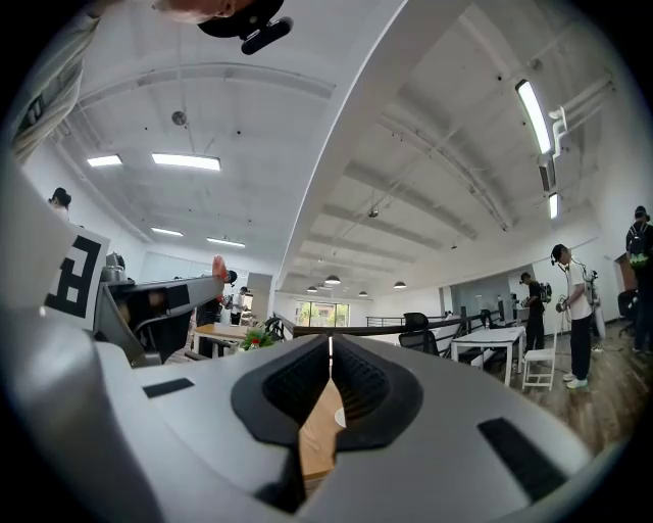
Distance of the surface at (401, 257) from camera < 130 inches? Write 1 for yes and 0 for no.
0
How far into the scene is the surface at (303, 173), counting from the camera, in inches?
106.0 inches
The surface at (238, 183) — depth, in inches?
113.8 inches
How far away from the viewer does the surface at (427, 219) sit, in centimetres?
378.0 centimetres
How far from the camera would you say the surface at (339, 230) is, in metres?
4.643 metres
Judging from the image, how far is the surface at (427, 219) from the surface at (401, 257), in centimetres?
253.8 centimetres
